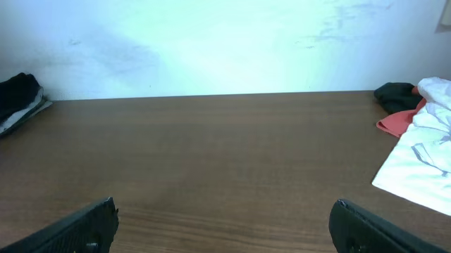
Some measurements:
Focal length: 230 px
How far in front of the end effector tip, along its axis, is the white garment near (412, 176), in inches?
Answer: Roughly 7.6 inches.
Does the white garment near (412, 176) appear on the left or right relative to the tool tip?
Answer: Right.
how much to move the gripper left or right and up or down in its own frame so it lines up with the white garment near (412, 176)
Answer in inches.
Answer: 10.5 inches to the right; 5.0 inches down.
